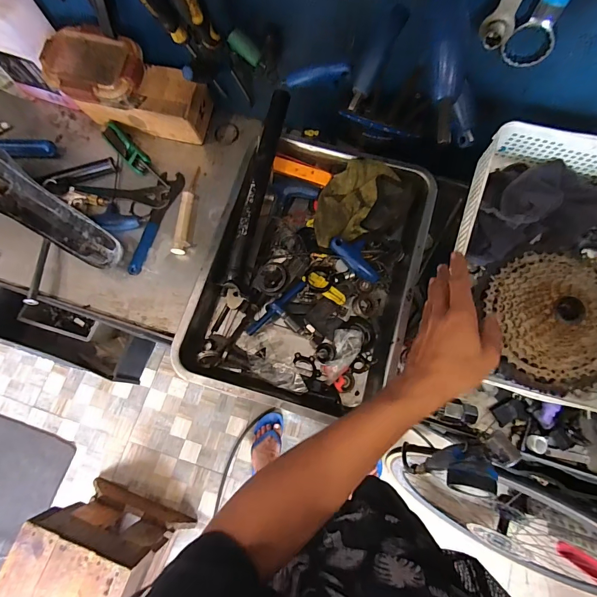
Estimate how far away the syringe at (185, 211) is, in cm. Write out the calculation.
Endpoints: (198, 167), (179, 255)
Physical span ≈ 15.5 cm
Span in the image = √((198 - 179)² + (255 - 167)²) = 90 px
Focal length ≈ 360 px
Distance from the camera = focal length × physical span / span in the image = 360 × 15.5 / 90 = 62.0 cm
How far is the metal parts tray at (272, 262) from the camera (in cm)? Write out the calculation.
Endpoints: (289, 92), (180, 377)
Physical span ≈ 43.9 cm
Span in the image = √((289 - 180)² + (377 - 92)²) = 305 px
Distance from the camera = focal length × physical span / span in the image = 360 × 43.9 / 305 = 51.8 cm
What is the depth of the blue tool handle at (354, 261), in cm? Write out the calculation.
Endpoints: (335, 238), (376, 282)
Physical span ≈ 8.9 cm
Span in the image = √((376 - 335)² + (282 - 238)²) = 60 px
Distance from the camera = focal length × physical span / span in the image = 360 × 8.9 / 60 = 53.4 cm
